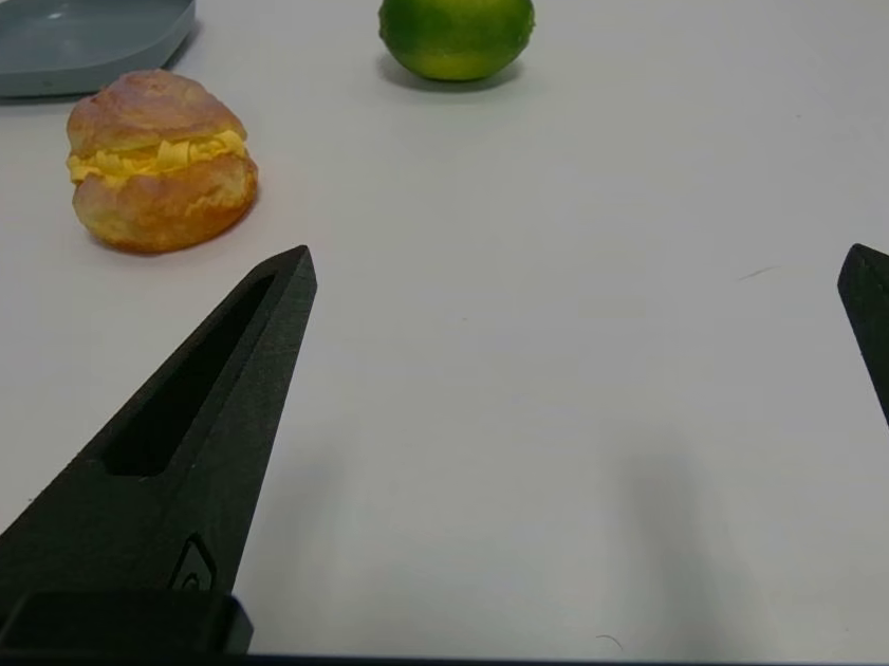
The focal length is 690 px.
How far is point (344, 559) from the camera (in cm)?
19.0
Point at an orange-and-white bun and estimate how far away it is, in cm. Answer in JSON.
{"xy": [160, 164], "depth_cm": 26.7}
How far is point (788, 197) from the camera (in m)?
0.310
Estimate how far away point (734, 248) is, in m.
0.284
